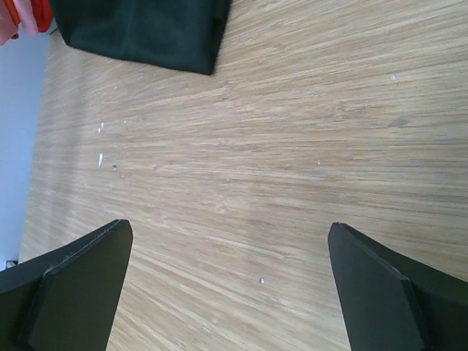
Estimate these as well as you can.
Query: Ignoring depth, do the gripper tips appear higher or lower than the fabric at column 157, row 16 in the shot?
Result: lower
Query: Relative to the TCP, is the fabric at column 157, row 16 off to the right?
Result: nope
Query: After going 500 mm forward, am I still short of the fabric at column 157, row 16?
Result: nope
